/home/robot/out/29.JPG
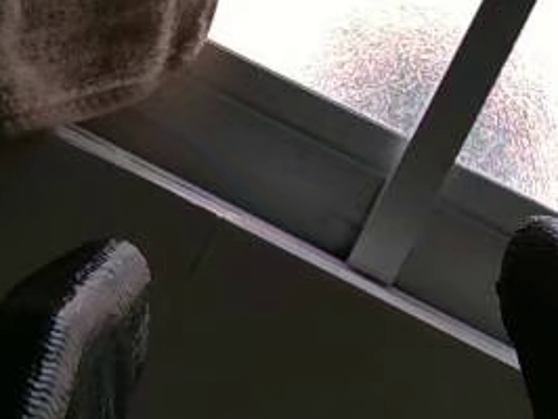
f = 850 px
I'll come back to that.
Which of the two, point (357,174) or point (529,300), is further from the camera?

point (357,174)

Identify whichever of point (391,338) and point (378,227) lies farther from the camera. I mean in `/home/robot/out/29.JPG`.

point (378,227)

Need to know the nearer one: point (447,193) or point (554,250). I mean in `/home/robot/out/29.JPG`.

point (554,250)

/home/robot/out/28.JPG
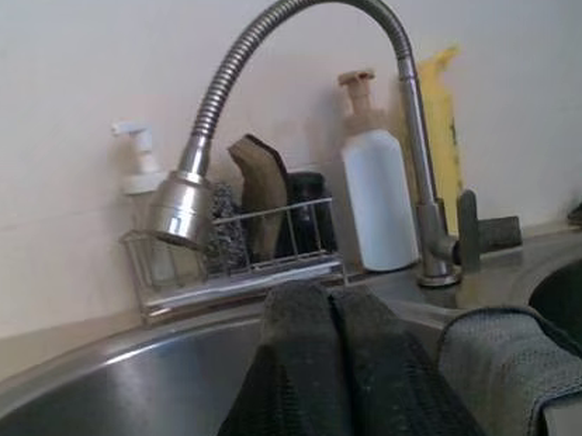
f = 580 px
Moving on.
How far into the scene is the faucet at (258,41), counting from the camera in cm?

38.5cm

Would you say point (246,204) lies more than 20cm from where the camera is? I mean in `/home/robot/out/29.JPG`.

yes

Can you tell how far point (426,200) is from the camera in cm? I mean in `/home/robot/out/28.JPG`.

48.4cm

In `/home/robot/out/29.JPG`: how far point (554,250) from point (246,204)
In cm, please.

26.4cm

